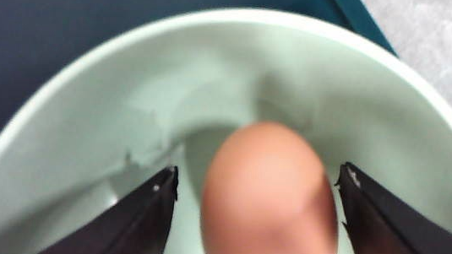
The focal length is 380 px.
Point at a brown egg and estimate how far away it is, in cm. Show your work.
Location: (269, 229)
Endpoints: (202, 204), (334, 204)
Apparent size = 334 - 202 = 132 px
Actual size: about 3.8 cm
Depth = focal length * actual size / apparent size = 380 * 3.8 / 132 = 10.9 cm
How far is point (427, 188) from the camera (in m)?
0.11
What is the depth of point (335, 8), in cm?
16.2
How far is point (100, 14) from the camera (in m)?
0.15
